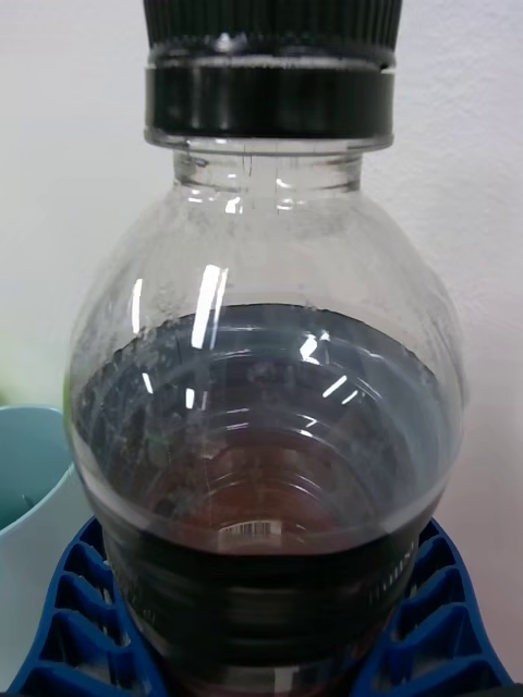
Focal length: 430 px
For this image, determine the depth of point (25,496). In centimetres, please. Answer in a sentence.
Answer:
The estimated depth of point (25,496) from the camera is 40.7cm.
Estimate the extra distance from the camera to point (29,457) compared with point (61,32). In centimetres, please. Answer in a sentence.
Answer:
Point (29,457) is farther from the camera than point (61,32) by 17.4cm.
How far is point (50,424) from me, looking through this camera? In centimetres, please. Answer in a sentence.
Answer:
Relative to the camera, point (50,424) sits at a depth of 38.1cm.
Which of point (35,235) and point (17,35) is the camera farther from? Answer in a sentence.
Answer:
Seen from the camera, of point (35,235) and point (17,35) the further one is point (35,235).
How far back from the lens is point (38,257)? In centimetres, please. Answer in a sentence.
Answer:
Seen from the camera, point (38,257) lies at a depth of 32.8cm.
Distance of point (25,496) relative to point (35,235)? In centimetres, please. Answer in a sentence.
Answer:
Going straight from point (35,235) to point (25,496) covers 24.9cm.
